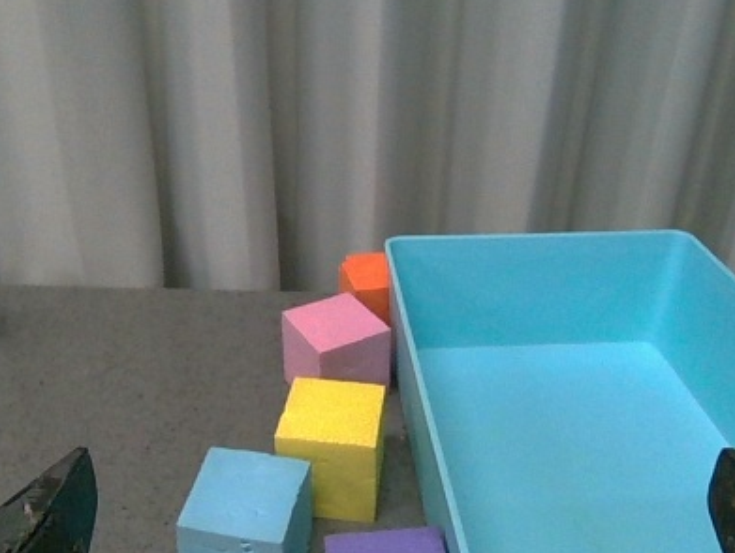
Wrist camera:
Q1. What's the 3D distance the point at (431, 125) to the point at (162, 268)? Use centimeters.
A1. Straight line: 28.7 centimeters.

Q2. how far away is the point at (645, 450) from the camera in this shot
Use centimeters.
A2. Its depth is about 52.0 centimeters.

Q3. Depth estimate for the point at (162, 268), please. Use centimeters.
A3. Maybe 71.2 centimeters.

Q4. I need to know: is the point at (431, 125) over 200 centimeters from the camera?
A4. Nope

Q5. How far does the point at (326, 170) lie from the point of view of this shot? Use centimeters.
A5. Close to 69.1 centimeters.

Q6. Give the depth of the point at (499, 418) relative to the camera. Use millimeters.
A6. 546 millimeters, roughly.

